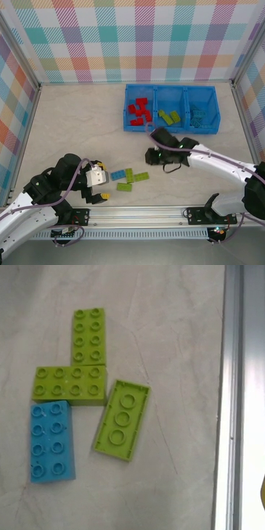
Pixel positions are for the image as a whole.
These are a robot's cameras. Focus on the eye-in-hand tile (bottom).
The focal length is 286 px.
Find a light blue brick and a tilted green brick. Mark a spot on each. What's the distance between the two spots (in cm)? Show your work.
Light blue brick: pixel (52, 441), depth ≈ 23.0 cm
Tilted green brick: pixel (121, 419), depth ≈ 24.2 cm
Difference across the image ≈ 5.8 cm
Depth difference = 24.2 - 23.0 = 1.2 cm
Distance = √(difference across the image² + depth difference²) = √(5.8² + 1.2²) = 5.9 cm
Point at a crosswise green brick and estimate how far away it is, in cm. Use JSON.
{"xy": [71, 383], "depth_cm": 24.9}
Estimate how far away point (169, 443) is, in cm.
23.8
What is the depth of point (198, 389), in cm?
25.4
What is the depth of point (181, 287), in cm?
30.1
